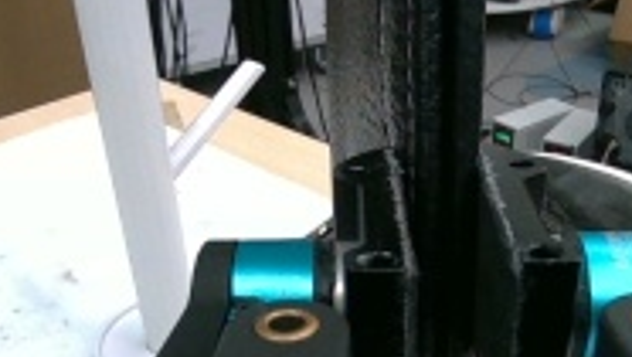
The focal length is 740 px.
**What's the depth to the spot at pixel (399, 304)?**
82 millimeters.

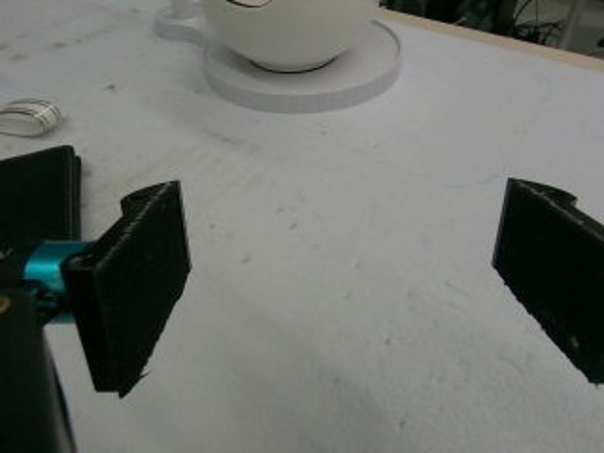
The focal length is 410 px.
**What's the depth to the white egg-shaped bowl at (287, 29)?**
264 millimeters.

